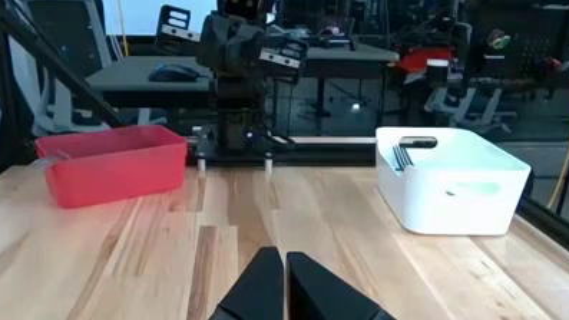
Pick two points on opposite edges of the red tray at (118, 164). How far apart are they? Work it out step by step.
Real size ≈ 18.3 cm
Edge pixels: (44, 174), (185, 156)
Apparent size = √((185 - 44)² + (174 - 156)²) = 142 px
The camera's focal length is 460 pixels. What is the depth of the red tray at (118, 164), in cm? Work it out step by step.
Depth = focal length · real size / apparent size = 460 · 18.3 / 142 = 59.3 cm
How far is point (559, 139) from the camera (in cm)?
387.9
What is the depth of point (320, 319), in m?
0.07
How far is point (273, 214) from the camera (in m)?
0.59
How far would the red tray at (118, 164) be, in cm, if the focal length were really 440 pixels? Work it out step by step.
Depth = focal length · real size / apparent size = 440 · 18.3 / 142 = 56.7 cm
